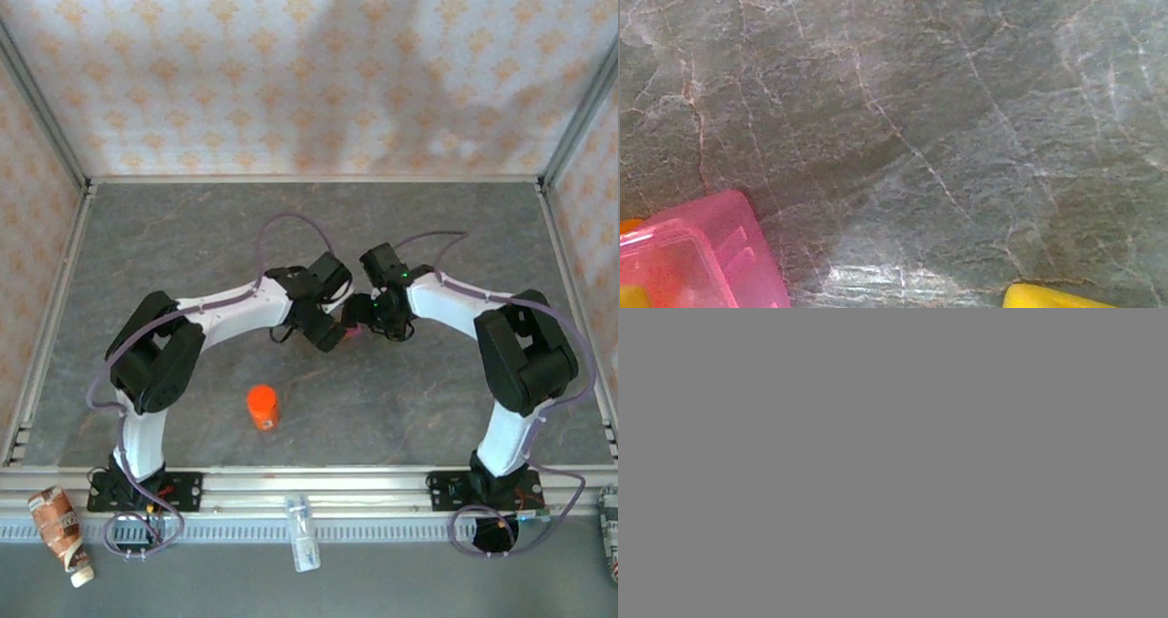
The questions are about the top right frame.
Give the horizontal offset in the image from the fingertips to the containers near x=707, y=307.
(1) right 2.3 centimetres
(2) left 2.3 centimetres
2
